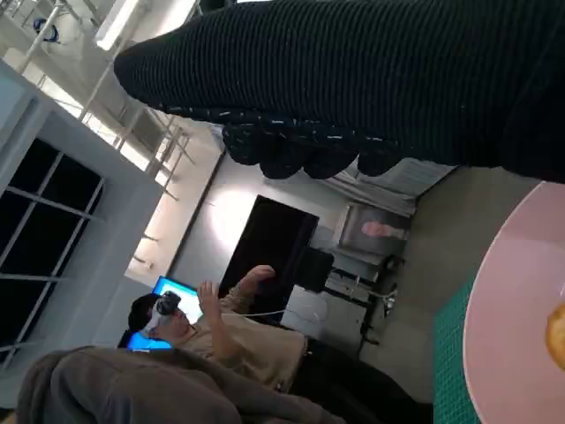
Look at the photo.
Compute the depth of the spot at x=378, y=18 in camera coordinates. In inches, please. 2.7
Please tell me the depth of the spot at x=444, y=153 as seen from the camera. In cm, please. 6.9
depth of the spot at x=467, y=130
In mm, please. 64
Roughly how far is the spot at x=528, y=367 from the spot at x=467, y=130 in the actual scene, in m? 0.258
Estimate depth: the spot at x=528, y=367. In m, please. 0.245
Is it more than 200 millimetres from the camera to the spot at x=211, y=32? No
